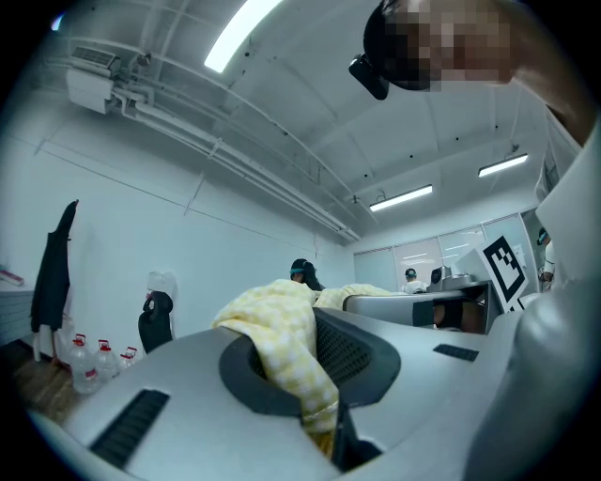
### Now determine: pixel x=190, y=150 or pixel x=172, y=272, which is farther from the camera?
Between pixel x=190, y=150 and pixel x=172, y=272, the object deeper in the scene is pixel x=190, y=150.

### Camera distance of pixel x=239, y=201? Use meters.
Seen from the camera, pixel x=239, y=201 lies at a depth of 1.92 metres.

### How far off is pixel x=222, y=221 from whoever took this picture? Use meters.
Looking through the camera, pixel x=222, y=221 is about 1.66 metres away.

### Find the depth of pixel x=429, y=256. Use meters.
Relative to the camera, pixel x=429, y=256 sits at a depth of 2.35 metres.

### Tell me if pixel x=328, y=187 is beyond 7 metres from the camera.
no

